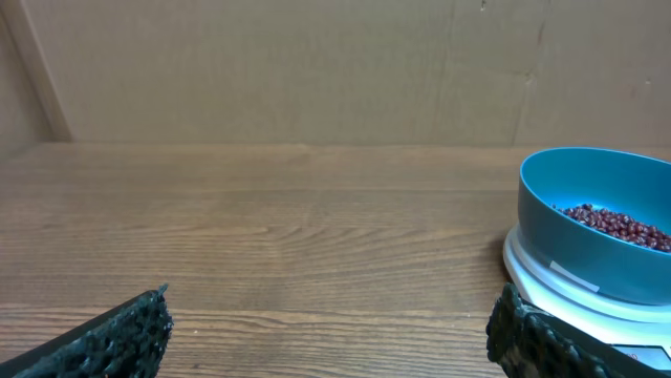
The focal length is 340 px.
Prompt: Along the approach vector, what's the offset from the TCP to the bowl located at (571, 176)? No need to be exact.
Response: 251 mm.

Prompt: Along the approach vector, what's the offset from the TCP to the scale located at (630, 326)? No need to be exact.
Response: 113 mm.

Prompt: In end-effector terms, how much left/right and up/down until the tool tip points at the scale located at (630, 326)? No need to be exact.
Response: 223 mm right; 132 mm down.

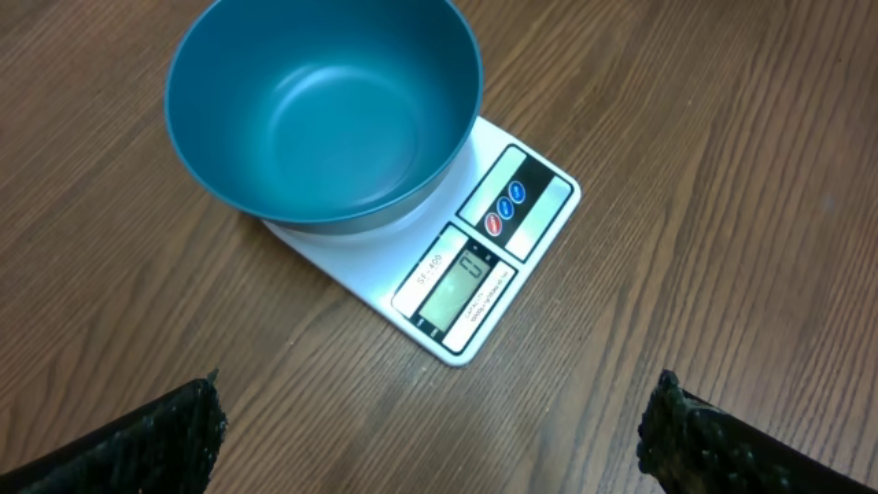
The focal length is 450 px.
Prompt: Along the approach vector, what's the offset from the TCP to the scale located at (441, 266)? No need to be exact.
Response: 181 mm.

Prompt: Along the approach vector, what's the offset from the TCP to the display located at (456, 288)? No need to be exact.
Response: 172 mm.

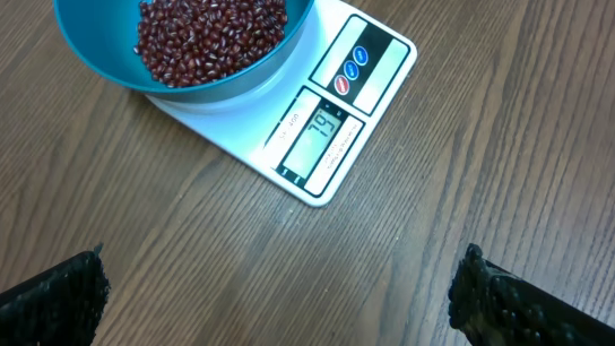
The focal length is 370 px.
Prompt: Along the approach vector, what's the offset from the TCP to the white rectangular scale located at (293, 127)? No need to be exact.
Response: 183 mm.

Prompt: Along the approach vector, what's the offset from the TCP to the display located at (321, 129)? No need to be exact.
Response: 182 mm.

